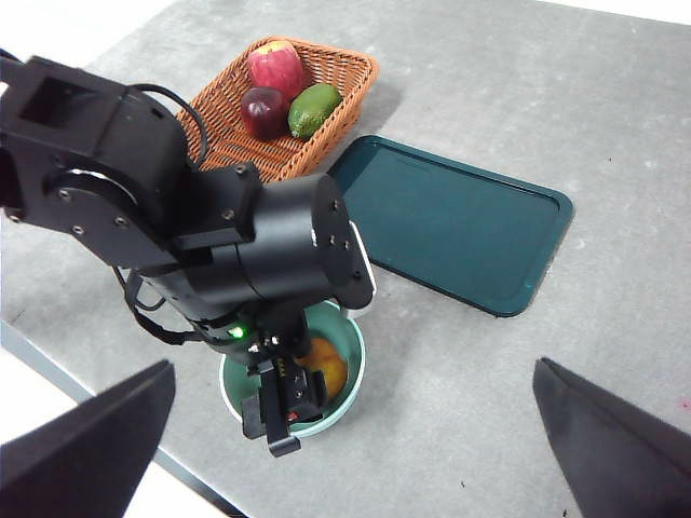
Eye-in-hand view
From where the picture was taken, the bowl near (348, 357) is about 16 inches away.
As far as I can tell, the desk near (648, 163) is 21 inches from the camera.
The plate near (454, 220) lies at a distance from the point at (609, 86) of about 11 inches.
As for the point at (538, 350) and the plate near (454, 220), the farther away is the plate near (454, 220).
A straight line from the bowl near (348, 357) to the desk near (648, 163) would be 15 inches long.
Looking through the camera, the point at (306, 384) is about 12 inches away.
Straight-line distance, the point at (665, 379) to the point at (311, 478): 12 inches.
Along the camera's viewing axis, the point at (609, 86) is 24 inches out.
